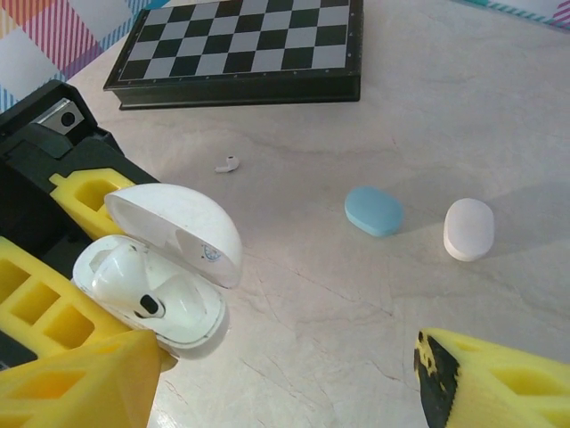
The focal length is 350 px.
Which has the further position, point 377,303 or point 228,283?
point 377,303

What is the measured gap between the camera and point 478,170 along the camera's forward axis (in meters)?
0.374

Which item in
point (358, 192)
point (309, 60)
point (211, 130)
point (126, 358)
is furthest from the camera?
point (211, 130)

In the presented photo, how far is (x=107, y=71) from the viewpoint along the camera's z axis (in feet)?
1.899

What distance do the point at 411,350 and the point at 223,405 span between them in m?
0.176

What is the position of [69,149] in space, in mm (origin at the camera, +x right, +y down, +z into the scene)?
(-71, -22, 118)

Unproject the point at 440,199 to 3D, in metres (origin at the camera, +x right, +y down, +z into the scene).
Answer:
(0.169, -0.017, 0.368)

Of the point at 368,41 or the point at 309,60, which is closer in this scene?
the point at 309,60

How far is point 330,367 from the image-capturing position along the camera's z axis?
1.032 ft

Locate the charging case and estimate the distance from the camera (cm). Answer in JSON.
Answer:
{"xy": [191, 236], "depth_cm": 9.3}

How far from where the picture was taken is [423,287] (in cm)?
33.1

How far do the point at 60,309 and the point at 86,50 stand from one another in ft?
2.314

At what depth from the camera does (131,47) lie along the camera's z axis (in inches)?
20.76

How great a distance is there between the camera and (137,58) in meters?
0.511

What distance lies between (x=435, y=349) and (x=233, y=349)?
0.941ft

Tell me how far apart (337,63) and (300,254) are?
9.46 inches

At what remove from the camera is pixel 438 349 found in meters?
0.079

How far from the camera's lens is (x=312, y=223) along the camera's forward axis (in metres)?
0.383
